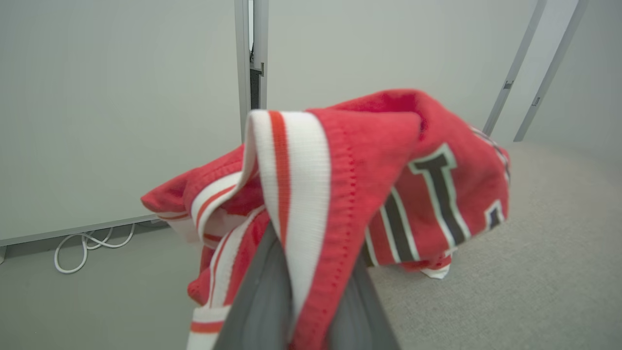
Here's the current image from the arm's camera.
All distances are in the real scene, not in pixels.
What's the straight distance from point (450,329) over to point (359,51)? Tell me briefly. Best guess: 69.1 cm.
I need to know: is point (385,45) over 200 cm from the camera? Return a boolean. false
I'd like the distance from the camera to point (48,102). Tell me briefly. Close to 47.0 cm.
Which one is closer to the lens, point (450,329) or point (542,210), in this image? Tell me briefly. Point (450,329), I think.
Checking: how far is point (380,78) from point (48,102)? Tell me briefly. Approximately 84.3 cm.
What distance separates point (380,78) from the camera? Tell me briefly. 75.5 cm.
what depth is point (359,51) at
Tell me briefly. 68.1 cm.
